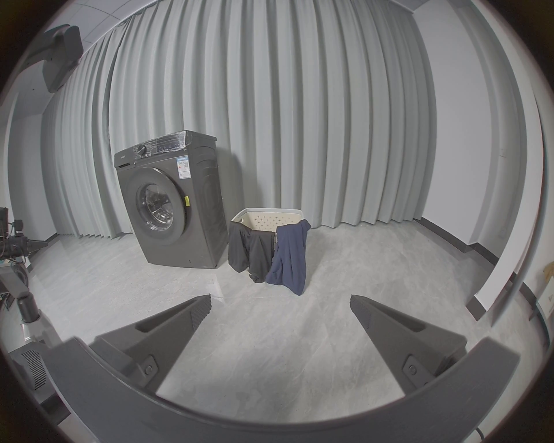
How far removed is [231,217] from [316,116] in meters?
1.101

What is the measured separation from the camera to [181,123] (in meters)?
1.007

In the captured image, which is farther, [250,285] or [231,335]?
[250,285]

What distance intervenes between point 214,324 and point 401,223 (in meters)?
2.021

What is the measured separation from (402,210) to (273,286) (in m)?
1.594

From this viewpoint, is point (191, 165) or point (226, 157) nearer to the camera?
point (191, 165)

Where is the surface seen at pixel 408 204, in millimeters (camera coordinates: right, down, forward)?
(1478, -185, 1366)

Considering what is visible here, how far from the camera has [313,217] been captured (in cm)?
134.0

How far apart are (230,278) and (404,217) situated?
6.262 ft

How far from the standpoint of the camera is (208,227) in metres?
0.854

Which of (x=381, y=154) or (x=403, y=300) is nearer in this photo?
(x=403, y=300)

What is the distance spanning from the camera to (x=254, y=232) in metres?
0.735

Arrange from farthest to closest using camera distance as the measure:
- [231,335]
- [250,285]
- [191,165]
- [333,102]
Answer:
[333,102] → [250,285] → [191,165] → [231,335]

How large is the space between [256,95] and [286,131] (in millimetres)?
387

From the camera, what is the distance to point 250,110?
100.4 cm

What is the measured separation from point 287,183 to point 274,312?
95.3 centimetres

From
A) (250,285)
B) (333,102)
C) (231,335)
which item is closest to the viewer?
(231,335)

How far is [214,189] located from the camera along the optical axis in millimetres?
958

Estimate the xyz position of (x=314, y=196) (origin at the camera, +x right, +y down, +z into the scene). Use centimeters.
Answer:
(31.8, -21.4, 125.9)

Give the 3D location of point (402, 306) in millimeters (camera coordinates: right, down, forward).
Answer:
(653, 448, 576)

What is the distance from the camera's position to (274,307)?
2.217 ft

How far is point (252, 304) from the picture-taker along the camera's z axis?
687 mm

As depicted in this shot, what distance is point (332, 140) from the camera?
1.115 metres
